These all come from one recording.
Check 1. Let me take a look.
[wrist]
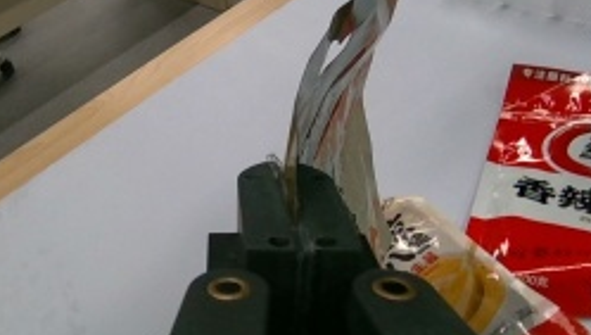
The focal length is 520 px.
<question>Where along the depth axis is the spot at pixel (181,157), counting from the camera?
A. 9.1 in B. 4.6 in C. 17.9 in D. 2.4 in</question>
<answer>C.</answer>
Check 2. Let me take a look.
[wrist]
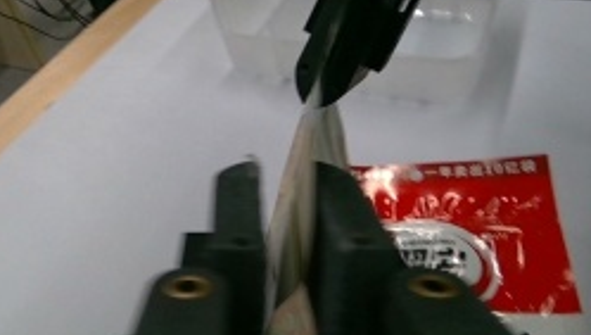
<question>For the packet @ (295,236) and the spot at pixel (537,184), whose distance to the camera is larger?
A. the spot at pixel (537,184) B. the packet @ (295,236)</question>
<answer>A.</answer>
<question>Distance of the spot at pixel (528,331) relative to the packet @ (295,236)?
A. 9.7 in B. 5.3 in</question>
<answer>A.</answer>
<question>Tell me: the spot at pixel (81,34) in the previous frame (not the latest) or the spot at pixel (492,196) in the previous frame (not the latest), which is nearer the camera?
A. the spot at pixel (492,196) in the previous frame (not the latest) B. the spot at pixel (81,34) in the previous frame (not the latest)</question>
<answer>A.</answer>
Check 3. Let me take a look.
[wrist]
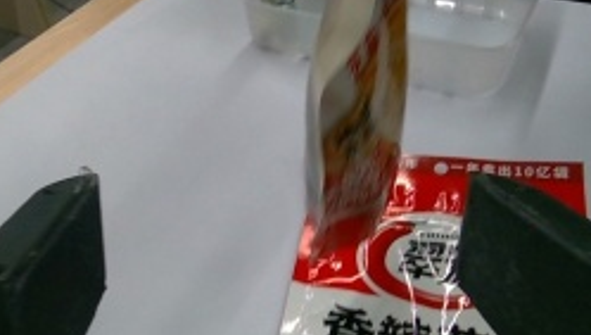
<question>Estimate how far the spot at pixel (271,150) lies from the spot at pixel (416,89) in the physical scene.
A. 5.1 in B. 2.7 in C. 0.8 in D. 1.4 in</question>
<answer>A.</answer>
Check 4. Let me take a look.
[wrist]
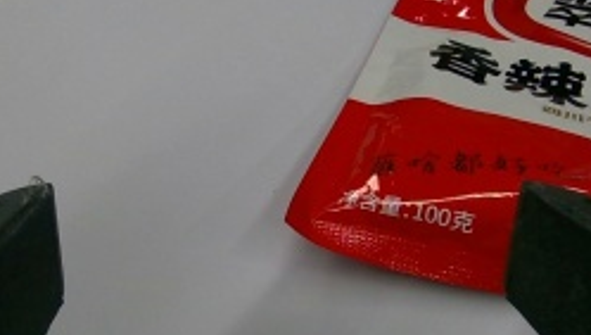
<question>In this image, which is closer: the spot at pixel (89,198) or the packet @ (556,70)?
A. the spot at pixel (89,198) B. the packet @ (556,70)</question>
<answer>A.</answer>
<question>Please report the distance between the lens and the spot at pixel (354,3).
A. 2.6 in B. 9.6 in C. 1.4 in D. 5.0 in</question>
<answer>B.</answer>
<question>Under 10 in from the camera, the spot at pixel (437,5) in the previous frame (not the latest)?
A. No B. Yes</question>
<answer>A.</answer>
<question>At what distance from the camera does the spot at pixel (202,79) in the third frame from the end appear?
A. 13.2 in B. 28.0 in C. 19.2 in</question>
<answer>C.</answer>
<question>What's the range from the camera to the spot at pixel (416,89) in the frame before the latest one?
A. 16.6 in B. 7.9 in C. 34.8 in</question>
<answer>A.</answer>
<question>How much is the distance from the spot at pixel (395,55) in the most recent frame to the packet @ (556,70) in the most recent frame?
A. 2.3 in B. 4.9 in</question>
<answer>A.</answer>
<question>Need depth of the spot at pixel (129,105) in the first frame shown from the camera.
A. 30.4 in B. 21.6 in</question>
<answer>B.</answer>
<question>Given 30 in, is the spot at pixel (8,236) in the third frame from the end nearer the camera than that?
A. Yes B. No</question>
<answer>A.</answer>
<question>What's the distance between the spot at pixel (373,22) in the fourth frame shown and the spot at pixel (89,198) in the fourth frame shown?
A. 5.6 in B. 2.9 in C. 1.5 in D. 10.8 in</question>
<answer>A.</answer>
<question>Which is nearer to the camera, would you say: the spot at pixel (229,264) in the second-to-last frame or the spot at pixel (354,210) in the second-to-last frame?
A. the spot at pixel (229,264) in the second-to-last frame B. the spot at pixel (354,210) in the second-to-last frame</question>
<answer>B.</answer>
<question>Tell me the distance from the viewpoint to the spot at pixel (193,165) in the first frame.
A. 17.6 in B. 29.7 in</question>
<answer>A.</answer>
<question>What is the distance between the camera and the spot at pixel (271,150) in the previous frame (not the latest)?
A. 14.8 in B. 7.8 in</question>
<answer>A.</answer>
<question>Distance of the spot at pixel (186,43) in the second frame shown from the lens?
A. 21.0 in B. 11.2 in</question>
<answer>A.</answer>
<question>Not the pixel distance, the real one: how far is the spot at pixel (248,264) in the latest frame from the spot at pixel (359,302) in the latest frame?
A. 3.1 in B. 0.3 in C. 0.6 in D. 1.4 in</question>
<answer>D.</answer>
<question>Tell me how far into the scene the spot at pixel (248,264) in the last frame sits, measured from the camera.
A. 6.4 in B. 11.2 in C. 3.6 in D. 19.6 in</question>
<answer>A.</answer>
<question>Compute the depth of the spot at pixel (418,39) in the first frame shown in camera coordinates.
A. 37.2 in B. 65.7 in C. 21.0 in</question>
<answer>C.</answer>
